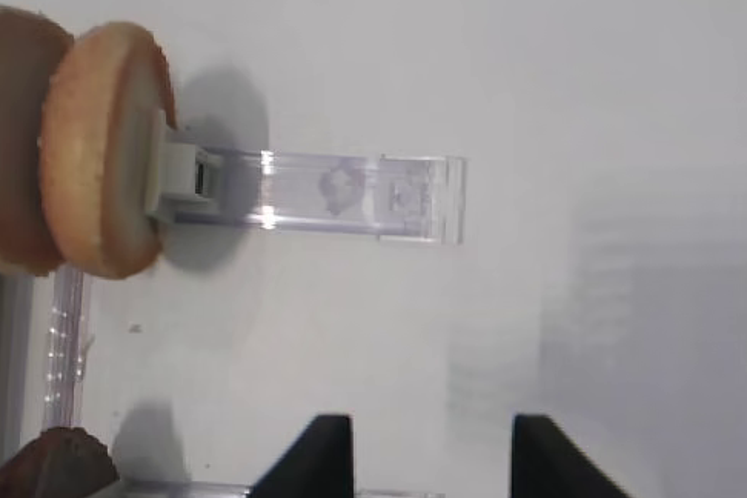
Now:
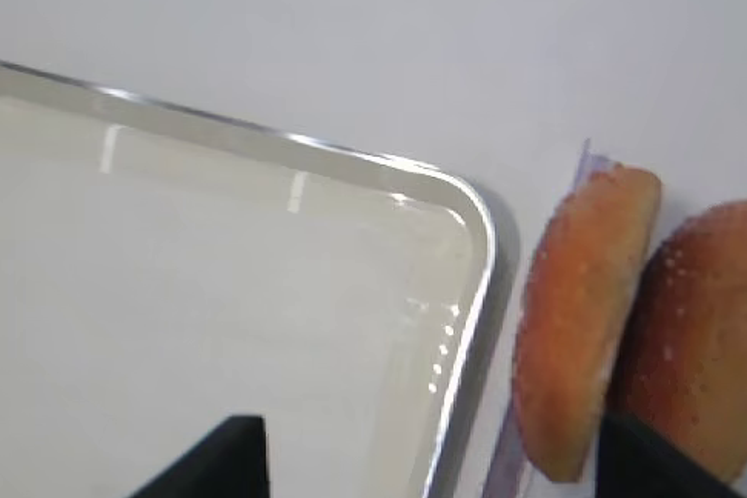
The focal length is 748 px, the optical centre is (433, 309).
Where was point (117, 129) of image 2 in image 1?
out of view
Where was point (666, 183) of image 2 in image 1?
hidden
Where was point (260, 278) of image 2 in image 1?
out of view
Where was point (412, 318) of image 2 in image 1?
out of view
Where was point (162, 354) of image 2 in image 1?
out of view
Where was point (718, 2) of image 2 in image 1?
out of view
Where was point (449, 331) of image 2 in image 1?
out of view
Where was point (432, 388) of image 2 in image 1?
out of view
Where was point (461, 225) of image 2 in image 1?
out of view
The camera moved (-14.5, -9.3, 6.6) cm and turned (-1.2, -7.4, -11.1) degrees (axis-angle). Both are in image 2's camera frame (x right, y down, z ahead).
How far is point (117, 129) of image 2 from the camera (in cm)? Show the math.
Match in image 1: out of view, so can't triangulate
Depth by eye ≈ 31.3 cm
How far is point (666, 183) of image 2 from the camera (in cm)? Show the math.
Match in image 1: hidden, so can't triangulate
Depth by eye ≈ 27.8 cm
